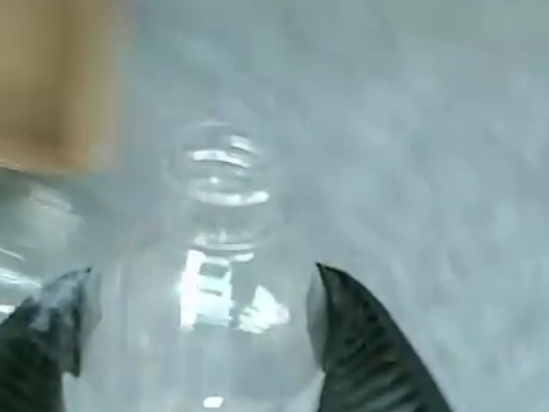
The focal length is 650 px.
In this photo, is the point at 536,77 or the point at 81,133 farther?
the point at 536,77

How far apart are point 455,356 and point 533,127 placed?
0.290 ft

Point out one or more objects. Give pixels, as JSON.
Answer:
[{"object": "clear bottle", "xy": [220, 182]}]

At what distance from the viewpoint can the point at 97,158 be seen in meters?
0.21

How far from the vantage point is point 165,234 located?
222 mm

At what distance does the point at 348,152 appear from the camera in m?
0.23

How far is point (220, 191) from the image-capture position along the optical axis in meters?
0.22

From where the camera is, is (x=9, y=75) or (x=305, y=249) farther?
(x=305, y=249)

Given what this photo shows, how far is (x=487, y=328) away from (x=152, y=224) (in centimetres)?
13.0

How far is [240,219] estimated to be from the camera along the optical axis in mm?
226

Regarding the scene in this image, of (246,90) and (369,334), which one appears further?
(246,90)

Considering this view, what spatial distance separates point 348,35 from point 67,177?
106 millimetres

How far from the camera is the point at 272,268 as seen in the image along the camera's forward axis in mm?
227

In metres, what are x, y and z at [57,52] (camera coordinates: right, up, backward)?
(-0.070, 0.049, -0.202)

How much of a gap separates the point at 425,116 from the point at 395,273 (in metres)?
0.06

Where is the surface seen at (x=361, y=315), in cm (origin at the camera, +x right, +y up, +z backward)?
(1.4, -1.8, -11.0)

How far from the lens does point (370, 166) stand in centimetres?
23.0

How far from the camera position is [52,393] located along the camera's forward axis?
0.09 meters
